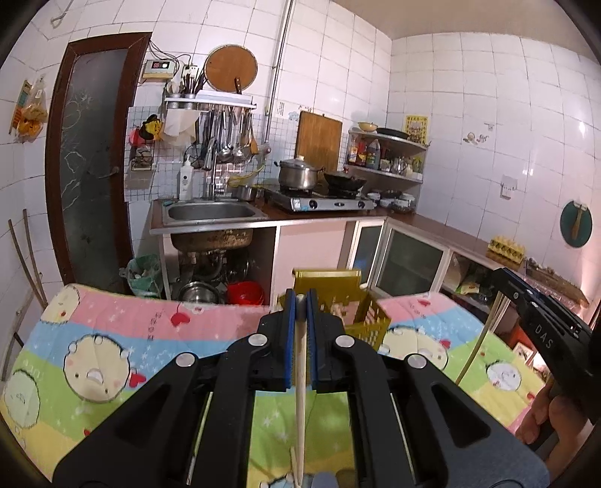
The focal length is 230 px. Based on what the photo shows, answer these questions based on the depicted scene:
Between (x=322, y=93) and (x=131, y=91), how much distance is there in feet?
4.73

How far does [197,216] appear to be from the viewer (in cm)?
104.2

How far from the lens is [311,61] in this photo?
1458 millimetres

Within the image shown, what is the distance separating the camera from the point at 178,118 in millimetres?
1024

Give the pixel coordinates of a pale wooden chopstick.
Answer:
(301, 375)

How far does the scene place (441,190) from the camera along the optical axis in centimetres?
176.3

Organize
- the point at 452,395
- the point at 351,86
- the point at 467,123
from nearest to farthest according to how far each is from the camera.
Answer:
the point at 452,395
the point at 467,123
the point at 351,86

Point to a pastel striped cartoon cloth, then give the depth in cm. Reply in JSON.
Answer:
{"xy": [113, 338], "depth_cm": 28.5}

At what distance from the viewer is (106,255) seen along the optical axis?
1156 mm

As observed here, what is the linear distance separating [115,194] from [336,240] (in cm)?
148.3

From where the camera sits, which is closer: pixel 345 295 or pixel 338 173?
pixel 345 295

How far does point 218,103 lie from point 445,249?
1.69 meters

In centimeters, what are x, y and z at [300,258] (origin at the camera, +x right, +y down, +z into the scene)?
(0.2, 11.4, 140.3)

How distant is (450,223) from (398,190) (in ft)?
2.05

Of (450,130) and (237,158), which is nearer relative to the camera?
(237,158)

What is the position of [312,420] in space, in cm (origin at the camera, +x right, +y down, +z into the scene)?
(1.6, 24.8, 24.6)

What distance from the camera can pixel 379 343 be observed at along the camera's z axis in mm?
308

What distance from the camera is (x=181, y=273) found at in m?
1.48

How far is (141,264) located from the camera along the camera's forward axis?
1208mm
